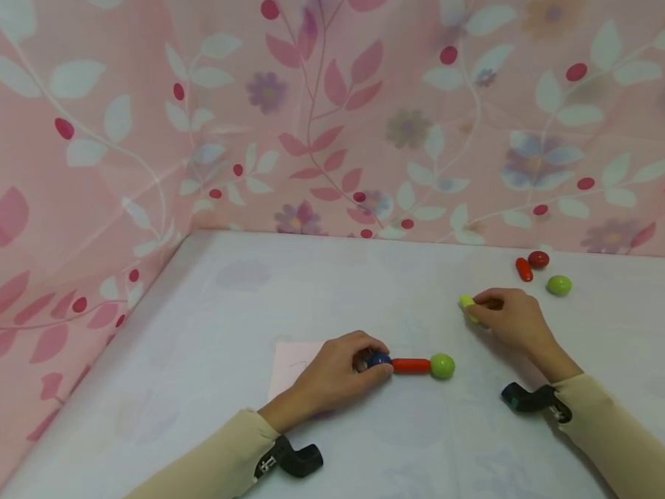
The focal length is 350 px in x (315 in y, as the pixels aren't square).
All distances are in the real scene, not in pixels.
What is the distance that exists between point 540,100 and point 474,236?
0.28 meters

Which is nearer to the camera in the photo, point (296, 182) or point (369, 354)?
point (369, 354)

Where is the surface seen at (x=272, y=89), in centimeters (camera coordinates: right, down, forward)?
(-9.3, -27.6, 54.0)

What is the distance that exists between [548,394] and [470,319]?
0.15 m

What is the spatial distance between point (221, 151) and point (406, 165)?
1.070 feet

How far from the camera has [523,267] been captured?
608mm

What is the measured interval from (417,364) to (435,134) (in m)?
0.39

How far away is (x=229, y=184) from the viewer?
0.67 metres

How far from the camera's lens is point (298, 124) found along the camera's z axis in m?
0.53

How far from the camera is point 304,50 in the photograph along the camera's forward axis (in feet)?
1.60

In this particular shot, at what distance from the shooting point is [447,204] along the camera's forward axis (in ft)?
2.06

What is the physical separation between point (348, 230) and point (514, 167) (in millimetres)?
323

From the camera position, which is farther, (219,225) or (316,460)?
(219,225)

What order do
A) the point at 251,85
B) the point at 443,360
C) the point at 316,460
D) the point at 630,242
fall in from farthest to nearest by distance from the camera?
the point at 630,242, the point at 251,85, the point at 443,360, the point at 316,460

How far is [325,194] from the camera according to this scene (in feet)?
2.15

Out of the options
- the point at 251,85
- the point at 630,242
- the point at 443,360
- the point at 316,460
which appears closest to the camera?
the point at 316,460

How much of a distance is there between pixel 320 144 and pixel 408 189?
0.18 metres

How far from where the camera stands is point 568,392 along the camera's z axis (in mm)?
389

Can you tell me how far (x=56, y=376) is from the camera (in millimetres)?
451

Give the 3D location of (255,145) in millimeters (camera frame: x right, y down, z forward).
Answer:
(-133, -200, 603)

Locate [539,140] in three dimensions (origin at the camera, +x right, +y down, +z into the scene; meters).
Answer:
(0.319, -0.187, 0.521)

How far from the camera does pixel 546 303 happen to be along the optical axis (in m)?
0.57

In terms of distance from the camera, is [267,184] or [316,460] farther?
[267,184]
